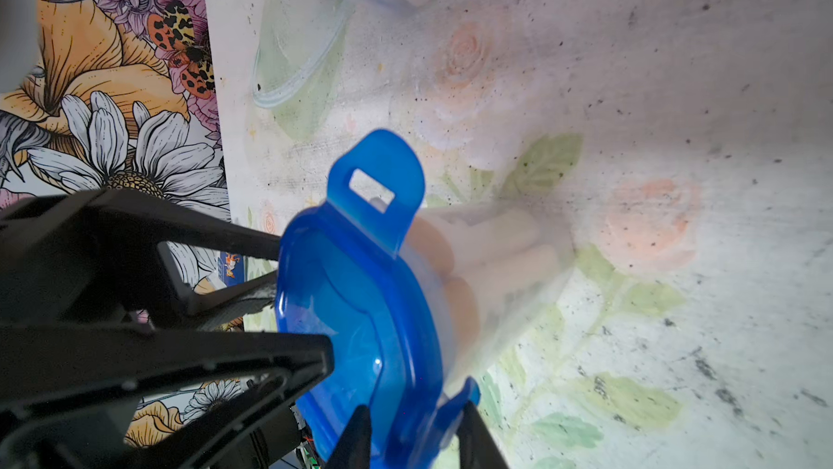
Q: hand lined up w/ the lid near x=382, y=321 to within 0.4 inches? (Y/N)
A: N
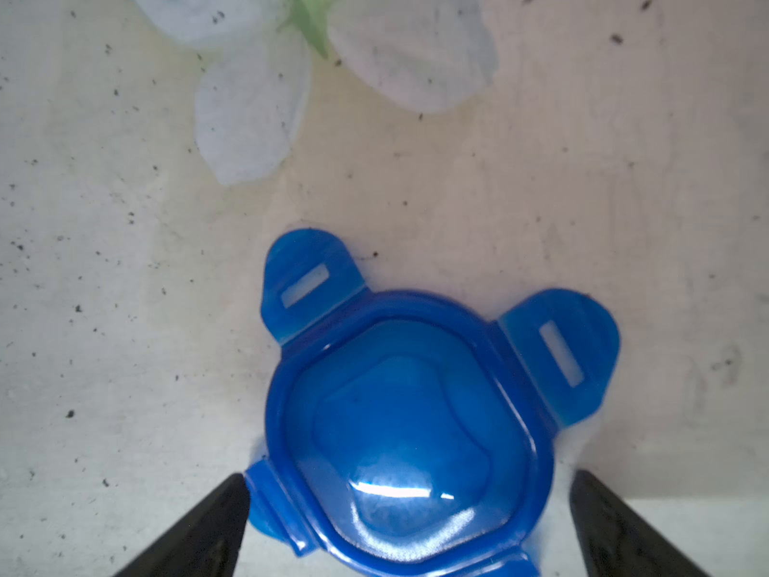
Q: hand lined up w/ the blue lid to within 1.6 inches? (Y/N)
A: Y
